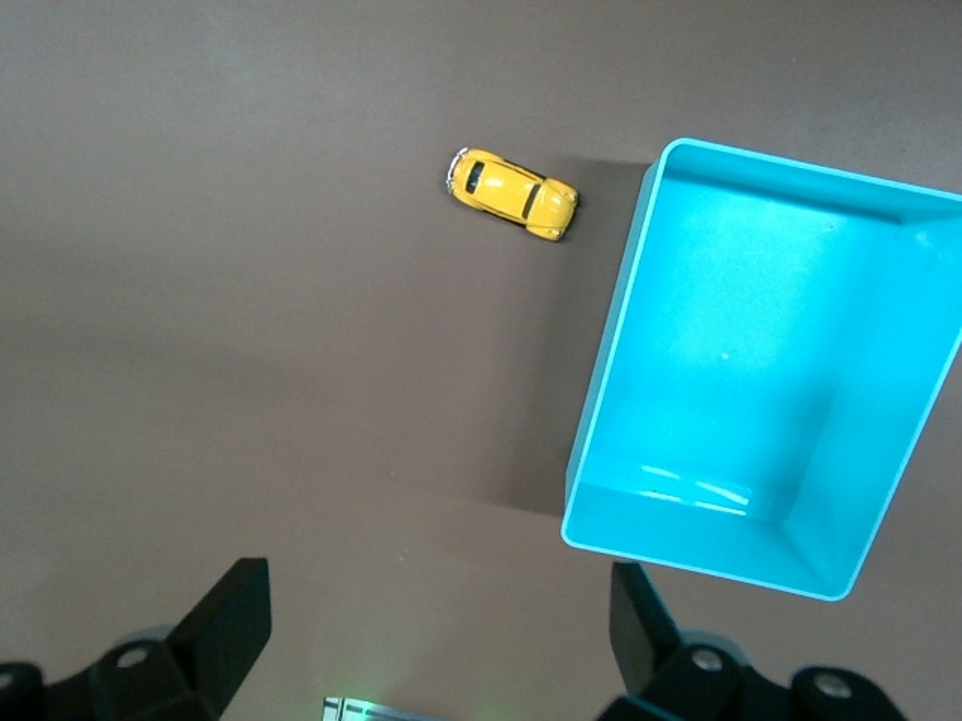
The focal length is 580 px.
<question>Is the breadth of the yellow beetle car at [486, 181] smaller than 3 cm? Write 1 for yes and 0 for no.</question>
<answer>0</answer>
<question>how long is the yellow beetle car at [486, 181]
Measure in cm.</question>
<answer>10.9 cm</answer>
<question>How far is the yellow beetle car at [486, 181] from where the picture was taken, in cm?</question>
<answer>47.3 cm</answer>
